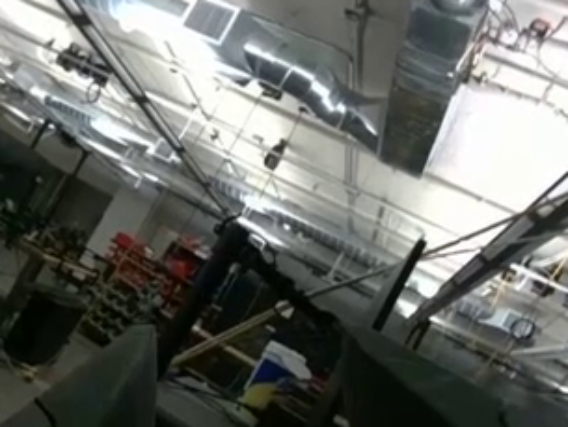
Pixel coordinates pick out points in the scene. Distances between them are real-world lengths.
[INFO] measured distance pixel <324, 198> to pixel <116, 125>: 1.74 m
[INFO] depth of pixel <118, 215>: 4.53 m
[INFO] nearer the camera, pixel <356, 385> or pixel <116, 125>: pixel <356, 385>
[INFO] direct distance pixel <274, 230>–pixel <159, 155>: 1.09 m
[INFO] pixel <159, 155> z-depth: 4.69 m
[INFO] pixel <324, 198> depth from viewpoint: 4.85 m
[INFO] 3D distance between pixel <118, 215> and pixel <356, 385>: 4.62 m
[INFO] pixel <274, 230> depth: 4.87 m
